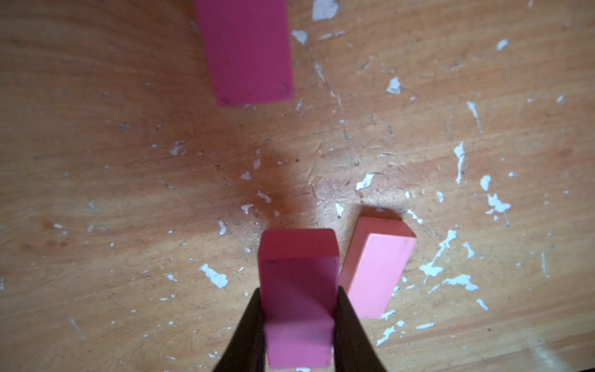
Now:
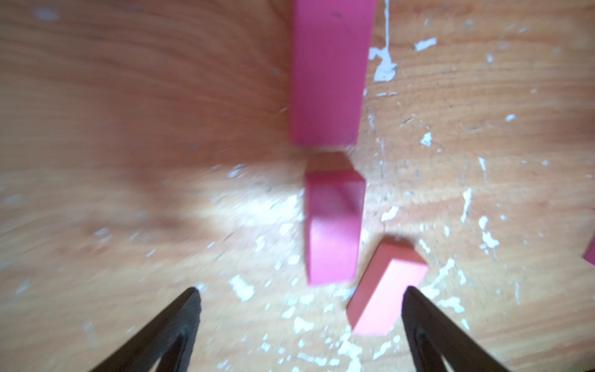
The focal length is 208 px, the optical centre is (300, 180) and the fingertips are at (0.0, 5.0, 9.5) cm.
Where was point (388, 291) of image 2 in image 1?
[372, 271]
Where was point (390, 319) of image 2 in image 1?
[380, 302]
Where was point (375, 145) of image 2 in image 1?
[330, 101]
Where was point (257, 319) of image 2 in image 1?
[238, 307]
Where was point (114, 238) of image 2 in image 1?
[73, 230]
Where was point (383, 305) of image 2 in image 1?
[370, 287]
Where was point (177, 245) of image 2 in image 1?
[136, 234]
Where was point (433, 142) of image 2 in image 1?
[403, 89]
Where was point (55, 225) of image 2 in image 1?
[14, 222]
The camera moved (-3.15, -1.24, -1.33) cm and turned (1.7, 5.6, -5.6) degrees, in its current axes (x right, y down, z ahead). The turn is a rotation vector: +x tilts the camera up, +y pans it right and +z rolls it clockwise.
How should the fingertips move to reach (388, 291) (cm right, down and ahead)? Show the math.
Same point in image 1: (372, 271)
Lens distortion: small
Without the rotation = (372, 271) rotated by (-1.7, -5.6, 5.6) degrees = (341, 281)
Parallax in x = 341 − 388 = -47 px
Pixels from centre = 341 − 300 = 41 px
Depth = (focal length × move right − pixels from centre × move ahead) ÷ parallax = (208 × (-3.15) − 41 × (-1.33)) ÷ (-47) = (-655.2 − (-54.53)) ÷ (-47) = -600.67 ÷ (-47) = 12.8 cm
Right of the camera ≈ 5.4 cm
Down from the camera ≈ 6.4 cm
Offset = (right, down, depth) − fingertips = (5.4, 6.4, 12.8) − (0.0, 5.0, 9.5) = (5.4, 1.4, 3.3) cm
Between the fingers? no
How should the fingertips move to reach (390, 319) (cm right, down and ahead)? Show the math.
Same point in image 1: (380, 302)
Lens distortion: small
Without the rotation = (380, 302) rotated by (-1.7, -5.6, 5.6) degrees = (346, 313)
Parallax in x = 346 − 390 = -44 px
Pixels from centre = 346 − 300 = 46 px
Depth = (focal length × move right − pixels from centre × move ahead) ÷ parallax = (208 × (-3.15) − 46 × (-1.33)) ÷ (-44) = (-655.2 − (-61.18)) ÷ (-44) = -594.02 ÷ (-44) = 13.5 cm
Right of the camera ≈ 5.8 cm
Down from the camera ≈ 8.5 cm
Offset = (right, down, depth) − fingertips = (5.8, 8.5, 13.5) − (0.0, 5.0, 9.5) = (5.8, 3.5, 4.0) cm
Between the fingers? no
